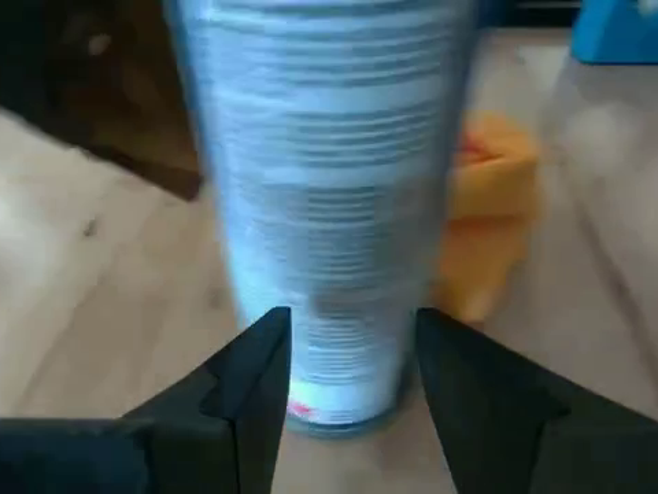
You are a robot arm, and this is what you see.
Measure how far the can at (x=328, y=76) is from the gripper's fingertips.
5.9 cm
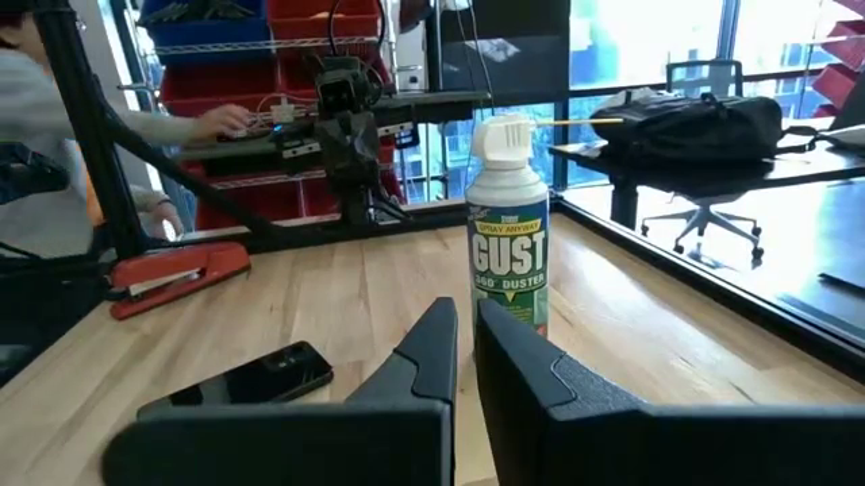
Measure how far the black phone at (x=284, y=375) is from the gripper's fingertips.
32.8 cm
